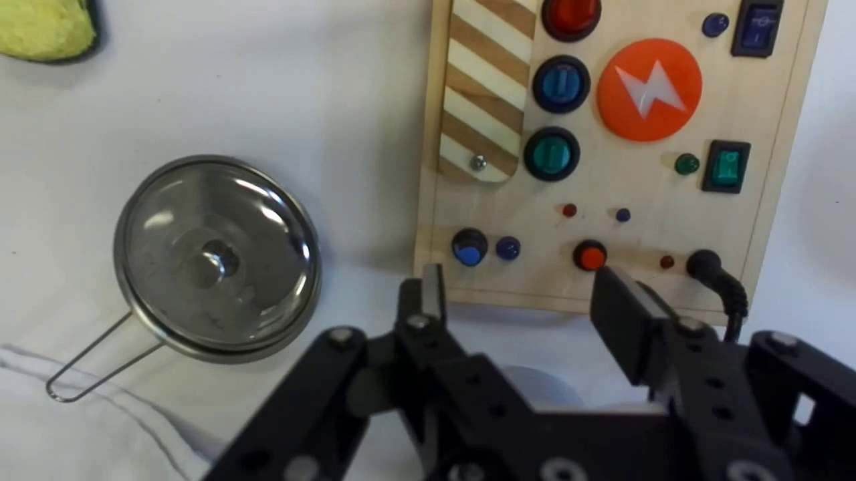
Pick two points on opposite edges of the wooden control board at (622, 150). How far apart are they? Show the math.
Real span ≈ 14.7 cm
Opposite edges: (424, 136), (786, 163)
Span in the image = √((786 - 424)² + (163 - 136)²) = 363 px
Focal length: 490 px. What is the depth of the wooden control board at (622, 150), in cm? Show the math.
Depth = focal length × real span / span in the image = 490 × 14.7 / 363 = 19.8 cm
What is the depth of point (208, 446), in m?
0.279
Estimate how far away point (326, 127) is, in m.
0.236
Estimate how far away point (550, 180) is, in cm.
20.5
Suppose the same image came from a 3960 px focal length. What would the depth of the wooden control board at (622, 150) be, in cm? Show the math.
Depth = focal length × real span / span in the image = 3960 × 14.7 / 363 = 160.4 cm
